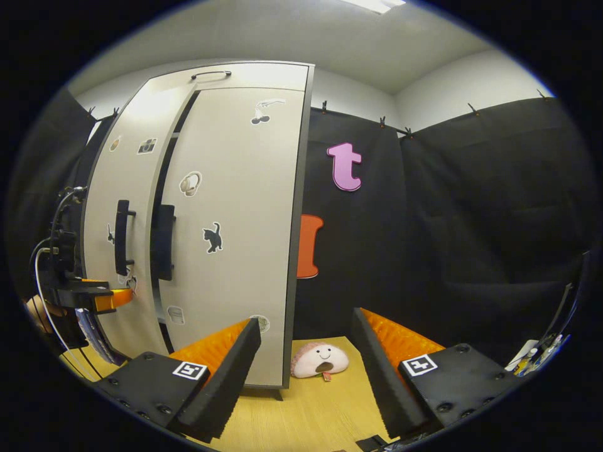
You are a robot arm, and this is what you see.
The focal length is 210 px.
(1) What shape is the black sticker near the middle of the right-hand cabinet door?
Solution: A cat
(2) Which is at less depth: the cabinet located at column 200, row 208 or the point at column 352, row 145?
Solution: the cabinet located at column 200, row 208
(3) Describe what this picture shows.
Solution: A fisheye view past gripper fingers shows a tall pale cabinet with stickers, a smiling plush toy on a wooden surface, and colored letters on a black cloth backdrop.
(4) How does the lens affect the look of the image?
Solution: Fisheye distortion with dark corners
